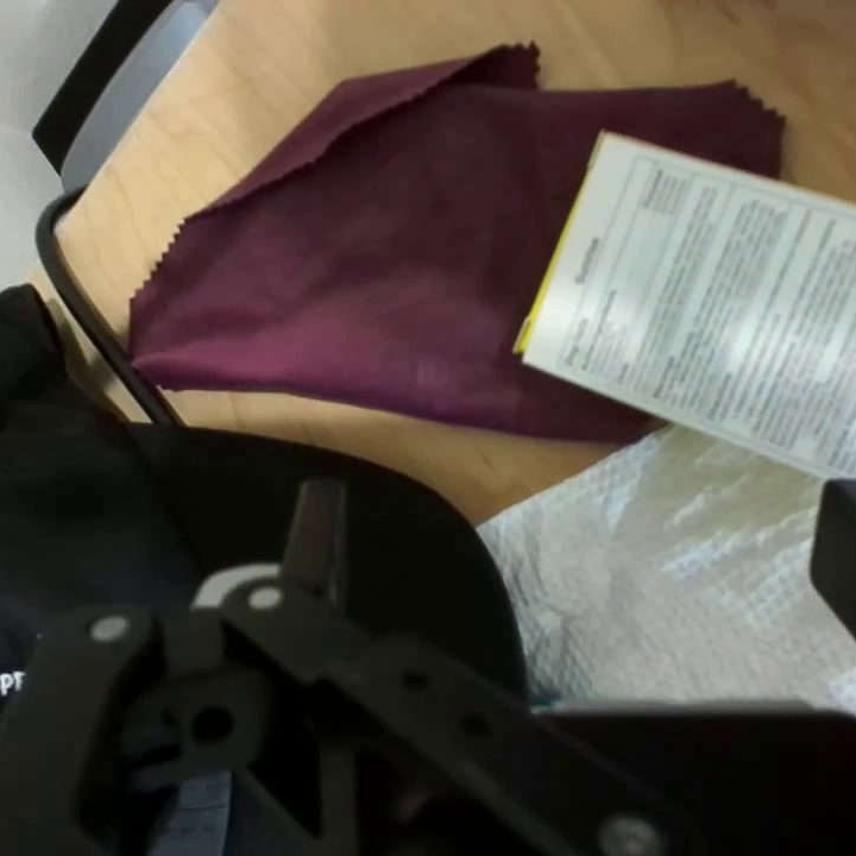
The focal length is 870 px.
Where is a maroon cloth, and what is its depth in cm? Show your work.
Pixel: (340, 289)
Opposite edges: (432, 418), (478, 57)
Apparent size = √((478 - 432)² + (418 - 57)²) = 364 px
Physical size ≈ 9.4 cm
Depth = focal length × physical size / apparent size = 870 × 9.4 / 364 = 22.5 cm
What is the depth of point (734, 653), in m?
0.21
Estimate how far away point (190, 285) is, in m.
0.27
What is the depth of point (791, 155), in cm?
20.0
